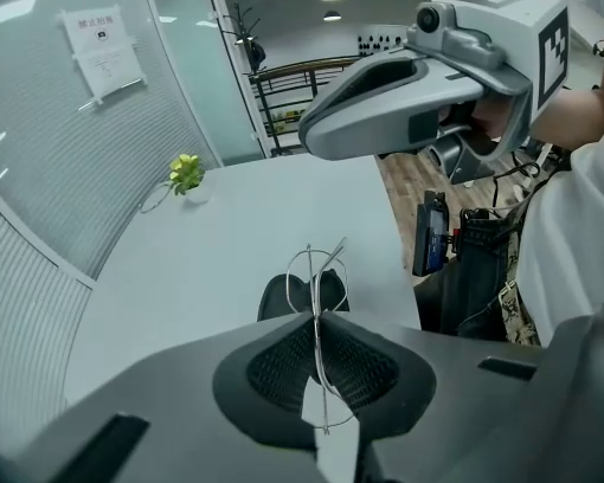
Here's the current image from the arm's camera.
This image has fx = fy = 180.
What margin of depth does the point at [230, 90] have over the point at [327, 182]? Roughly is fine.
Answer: 88 centimeters
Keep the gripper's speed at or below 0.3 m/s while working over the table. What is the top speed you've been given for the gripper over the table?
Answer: 0.3 m/s
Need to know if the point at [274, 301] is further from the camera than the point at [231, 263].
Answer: no
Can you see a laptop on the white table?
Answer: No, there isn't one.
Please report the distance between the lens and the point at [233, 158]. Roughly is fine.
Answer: 173 centimeters
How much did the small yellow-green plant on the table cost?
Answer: I can't tell what the plant cost from this photo.
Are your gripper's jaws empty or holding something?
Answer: Holding something thin and wiry.
